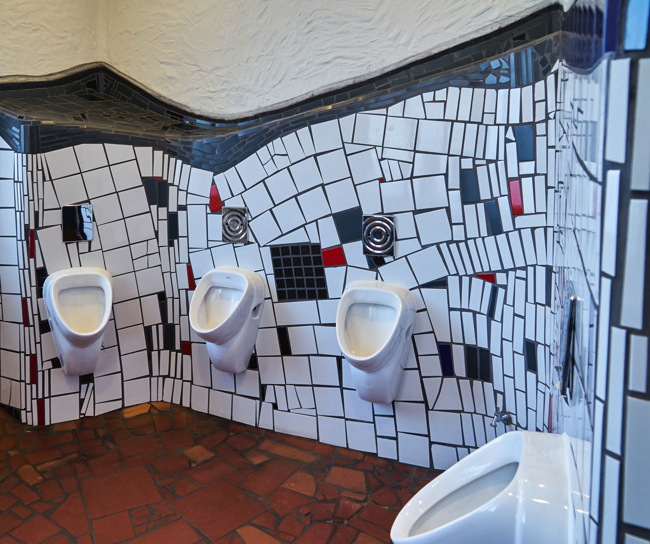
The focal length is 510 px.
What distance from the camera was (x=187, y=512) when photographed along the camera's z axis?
217 centimetres

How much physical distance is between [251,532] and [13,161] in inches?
85.5

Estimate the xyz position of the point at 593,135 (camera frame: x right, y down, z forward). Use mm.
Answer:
(381, -193, 721)

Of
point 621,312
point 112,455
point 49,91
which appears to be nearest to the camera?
point 621,312

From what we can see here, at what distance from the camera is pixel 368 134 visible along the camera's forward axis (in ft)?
7.66

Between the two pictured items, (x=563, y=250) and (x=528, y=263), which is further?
(x=528, y=263)

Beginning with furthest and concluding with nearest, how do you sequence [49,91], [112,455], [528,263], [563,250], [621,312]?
1. [49,91]
2. [112,455]
3. [528,263]
4. [563,250]
5. [621,312]

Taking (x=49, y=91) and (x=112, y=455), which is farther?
(x=49, y=91)

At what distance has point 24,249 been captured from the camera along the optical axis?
2.70 meters

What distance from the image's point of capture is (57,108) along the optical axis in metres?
2.97

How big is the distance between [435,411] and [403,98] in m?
1.44

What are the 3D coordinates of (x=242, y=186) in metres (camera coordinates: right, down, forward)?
(-0.44, -0.45, 2.70)

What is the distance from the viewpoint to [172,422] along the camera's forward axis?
2920 millimetres

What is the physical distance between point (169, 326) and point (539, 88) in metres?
2.33

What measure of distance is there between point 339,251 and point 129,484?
4.82 ft

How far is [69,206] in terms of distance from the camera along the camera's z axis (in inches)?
108

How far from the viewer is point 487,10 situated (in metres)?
2.22

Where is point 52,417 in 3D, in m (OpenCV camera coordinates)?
(-1.53, 0.81, 2.85)

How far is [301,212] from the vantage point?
2570 mm

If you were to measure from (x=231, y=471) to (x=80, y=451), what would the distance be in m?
0.81

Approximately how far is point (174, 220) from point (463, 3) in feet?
6.11

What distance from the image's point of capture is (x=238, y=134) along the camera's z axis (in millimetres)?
2680

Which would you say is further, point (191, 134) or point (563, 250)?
point (191, 134)
